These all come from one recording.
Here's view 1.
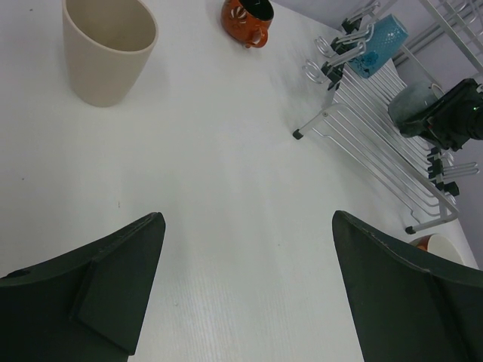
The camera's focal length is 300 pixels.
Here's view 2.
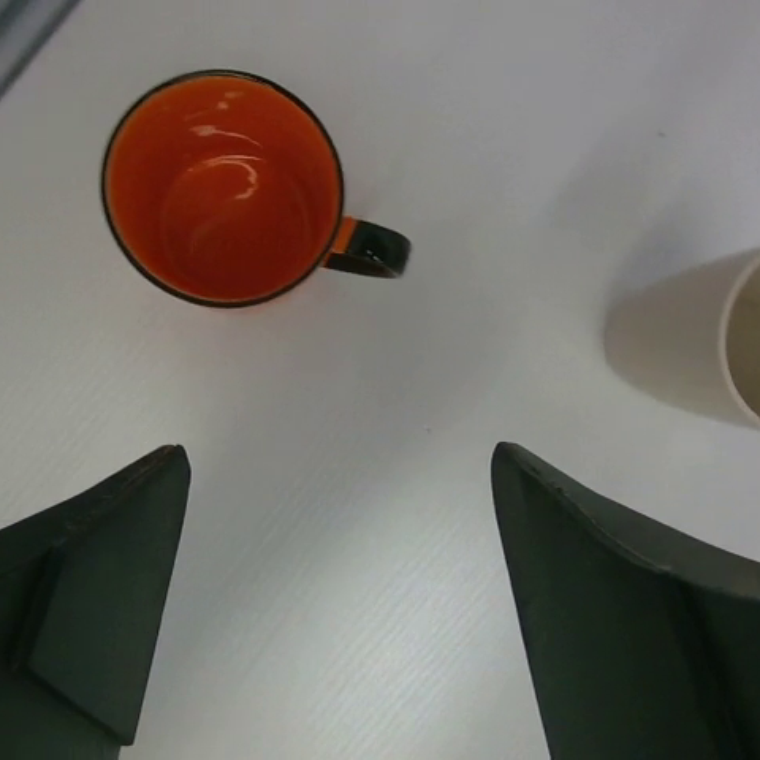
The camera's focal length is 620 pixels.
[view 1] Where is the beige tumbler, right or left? left
